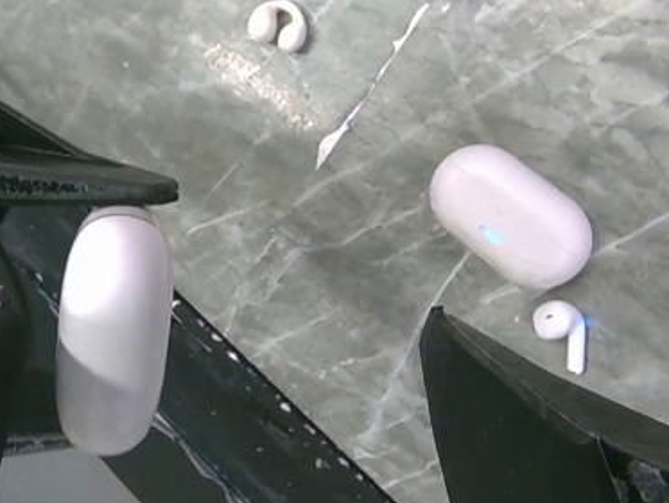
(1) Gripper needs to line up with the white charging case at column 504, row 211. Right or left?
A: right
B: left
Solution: A: right
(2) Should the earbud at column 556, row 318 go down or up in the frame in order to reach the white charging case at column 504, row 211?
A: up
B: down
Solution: A: up
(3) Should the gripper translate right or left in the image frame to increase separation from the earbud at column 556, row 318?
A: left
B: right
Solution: A: left
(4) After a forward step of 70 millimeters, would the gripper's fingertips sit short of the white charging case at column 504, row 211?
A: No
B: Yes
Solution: B: Yes
